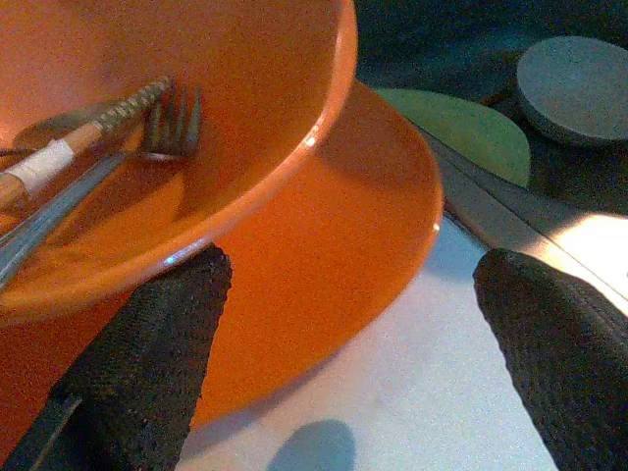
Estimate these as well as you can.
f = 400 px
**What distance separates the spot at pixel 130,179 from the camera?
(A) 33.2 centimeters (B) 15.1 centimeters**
B

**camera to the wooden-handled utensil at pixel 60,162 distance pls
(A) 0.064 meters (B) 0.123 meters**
B

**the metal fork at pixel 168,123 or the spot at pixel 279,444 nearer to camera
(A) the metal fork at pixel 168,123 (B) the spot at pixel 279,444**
B

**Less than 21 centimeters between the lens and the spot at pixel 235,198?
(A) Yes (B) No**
A

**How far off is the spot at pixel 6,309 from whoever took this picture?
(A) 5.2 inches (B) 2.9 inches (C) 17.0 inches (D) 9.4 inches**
B

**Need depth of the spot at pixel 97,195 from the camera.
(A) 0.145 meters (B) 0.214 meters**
A

